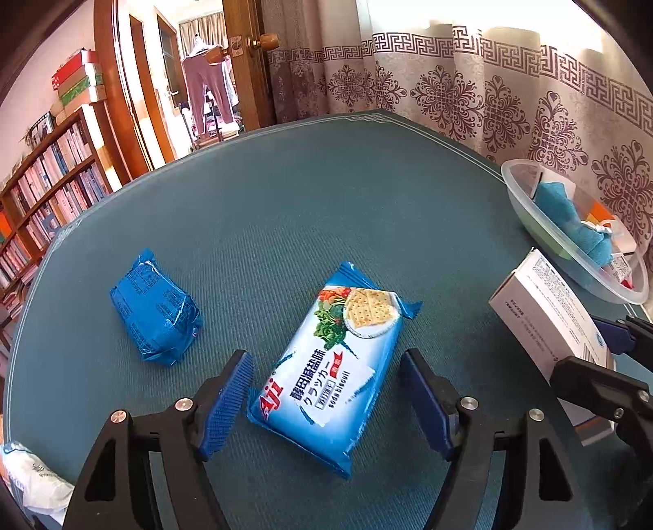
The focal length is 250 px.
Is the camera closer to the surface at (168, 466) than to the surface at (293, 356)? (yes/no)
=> Yes.
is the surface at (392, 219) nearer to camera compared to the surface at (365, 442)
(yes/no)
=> No.
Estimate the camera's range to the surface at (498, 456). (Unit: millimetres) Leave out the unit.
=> 81
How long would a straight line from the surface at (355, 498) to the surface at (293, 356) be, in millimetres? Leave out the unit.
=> 71
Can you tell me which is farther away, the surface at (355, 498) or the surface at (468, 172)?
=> surface at (468, 172)
